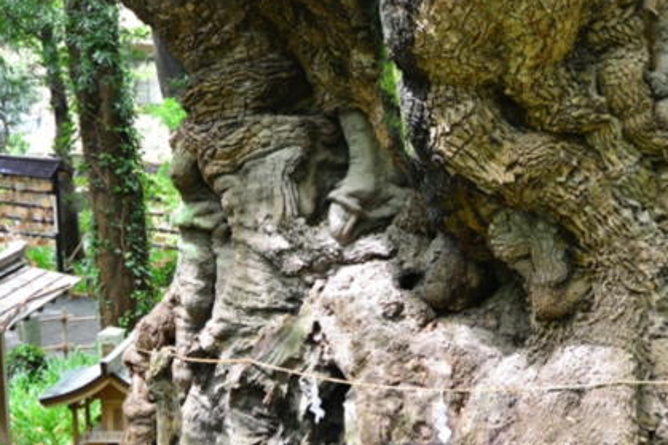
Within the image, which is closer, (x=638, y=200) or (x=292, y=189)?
(x=638, y=200)

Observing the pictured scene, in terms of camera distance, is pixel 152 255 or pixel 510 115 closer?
pixel 510 115

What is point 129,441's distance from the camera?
238 inches

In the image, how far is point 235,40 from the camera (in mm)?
5510

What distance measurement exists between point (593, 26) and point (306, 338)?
86.2 inches

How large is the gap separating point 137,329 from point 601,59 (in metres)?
3.52

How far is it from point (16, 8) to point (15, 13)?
87 millimetres

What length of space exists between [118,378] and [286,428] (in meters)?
2.98

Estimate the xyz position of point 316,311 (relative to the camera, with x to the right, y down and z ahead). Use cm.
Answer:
(-8, 46, 515)

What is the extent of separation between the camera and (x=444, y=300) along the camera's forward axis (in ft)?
15.6

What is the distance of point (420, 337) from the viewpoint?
4.75 m

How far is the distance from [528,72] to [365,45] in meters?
1.19

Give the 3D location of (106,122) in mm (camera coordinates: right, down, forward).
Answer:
(-2327, -1055, 10826)

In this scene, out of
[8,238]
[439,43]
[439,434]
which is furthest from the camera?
[8,238]

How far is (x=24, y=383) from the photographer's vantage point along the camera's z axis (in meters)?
10.9

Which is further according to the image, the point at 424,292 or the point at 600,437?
the point at 424,292

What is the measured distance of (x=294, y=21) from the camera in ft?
17.2

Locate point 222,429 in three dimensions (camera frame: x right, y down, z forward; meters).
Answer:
(-0.57, 1.09, 5.40)

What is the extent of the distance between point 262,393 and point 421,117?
1913mm

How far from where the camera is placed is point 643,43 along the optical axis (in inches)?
159

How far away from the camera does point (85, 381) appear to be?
7808 millimetres

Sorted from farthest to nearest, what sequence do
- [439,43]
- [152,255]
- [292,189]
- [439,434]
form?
[152,255], [292,189], [439,434], [439,43]

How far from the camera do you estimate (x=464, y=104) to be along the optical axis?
3.95 m
